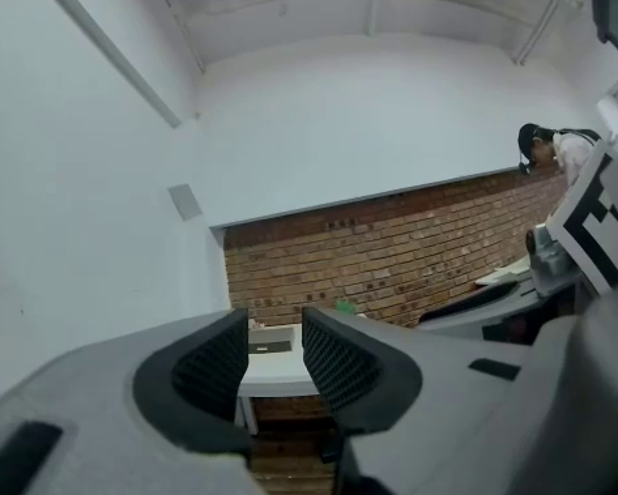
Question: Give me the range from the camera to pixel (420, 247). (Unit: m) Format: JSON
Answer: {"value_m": 1.236}

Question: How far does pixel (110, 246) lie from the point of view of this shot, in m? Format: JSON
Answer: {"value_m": 0.528}

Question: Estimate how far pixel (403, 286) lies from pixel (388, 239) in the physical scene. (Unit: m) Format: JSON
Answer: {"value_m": 0.305}

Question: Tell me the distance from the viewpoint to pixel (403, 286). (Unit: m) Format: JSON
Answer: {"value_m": 1.210}

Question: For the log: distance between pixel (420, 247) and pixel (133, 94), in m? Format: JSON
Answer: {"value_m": 1.937}

